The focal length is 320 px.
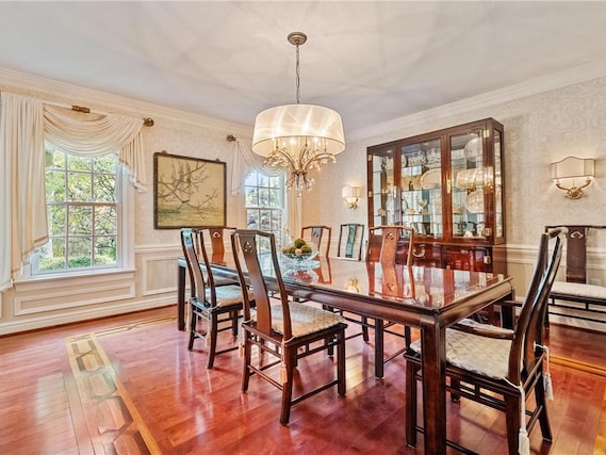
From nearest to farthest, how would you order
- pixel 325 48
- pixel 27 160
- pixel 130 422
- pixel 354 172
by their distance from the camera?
pixel 130 422 < pixel 325 48 < pixel 27 160 < pixel 354 172

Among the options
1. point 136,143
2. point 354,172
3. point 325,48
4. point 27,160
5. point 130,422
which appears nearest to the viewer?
point 130,422

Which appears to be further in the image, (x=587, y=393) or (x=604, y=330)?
(x=604, y=330)

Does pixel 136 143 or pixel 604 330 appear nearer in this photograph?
pixel 604 330

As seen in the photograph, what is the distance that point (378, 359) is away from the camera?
220cm

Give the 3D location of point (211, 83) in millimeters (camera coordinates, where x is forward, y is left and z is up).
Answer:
(3376, 944, 1496)

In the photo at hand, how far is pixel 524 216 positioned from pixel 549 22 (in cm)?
184

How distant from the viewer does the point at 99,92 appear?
3.66m

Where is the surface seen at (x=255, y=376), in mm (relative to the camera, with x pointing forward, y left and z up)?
(2327, 340, -1075)

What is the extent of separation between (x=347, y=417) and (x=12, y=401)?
2.08 m

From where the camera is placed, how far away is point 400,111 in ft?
13.6

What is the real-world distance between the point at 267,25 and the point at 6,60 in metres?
2.47

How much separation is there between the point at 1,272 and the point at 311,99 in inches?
140

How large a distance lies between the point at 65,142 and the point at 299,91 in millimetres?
2509

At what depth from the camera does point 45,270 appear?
352cm

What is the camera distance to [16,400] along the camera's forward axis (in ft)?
6.85

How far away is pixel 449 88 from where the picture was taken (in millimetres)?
3408

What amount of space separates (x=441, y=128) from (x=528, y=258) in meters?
1.85

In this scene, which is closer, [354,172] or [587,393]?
[587,393]

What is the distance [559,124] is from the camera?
10.2 ft

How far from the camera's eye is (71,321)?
3.57 meters

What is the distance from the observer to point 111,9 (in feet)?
7.34

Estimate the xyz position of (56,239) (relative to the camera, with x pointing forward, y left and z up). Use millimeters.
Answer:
(3590, 2649, -126)
